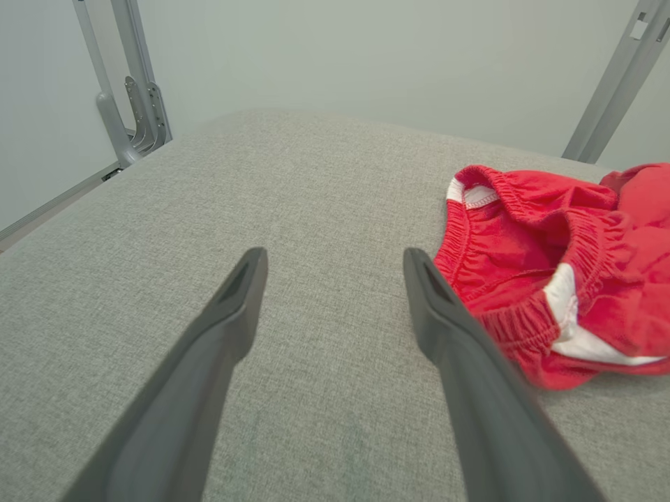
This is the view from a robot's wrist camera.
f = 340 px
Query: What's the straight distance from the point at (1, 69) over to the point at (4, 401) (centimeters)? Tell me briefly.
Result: Just about 58.6 cm.
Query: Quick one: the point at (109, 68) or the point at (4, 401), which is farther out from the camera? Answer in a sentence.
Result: It's the point at (109, 68).
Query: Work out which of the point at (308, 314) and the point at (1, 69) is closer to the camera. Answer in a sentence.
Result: Pretty sure it's the point at (308, 314).
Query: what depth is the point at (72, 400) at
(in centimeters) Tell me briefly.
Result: Looks like 15.1 cm.
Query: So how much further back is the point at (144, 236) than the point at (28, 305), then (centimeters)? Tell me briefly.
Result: Approximately 4.1 cm.
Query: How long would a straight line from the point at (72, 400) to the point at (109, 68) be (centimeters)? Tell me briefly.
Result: Roughly 73.8 cm in a straight line.
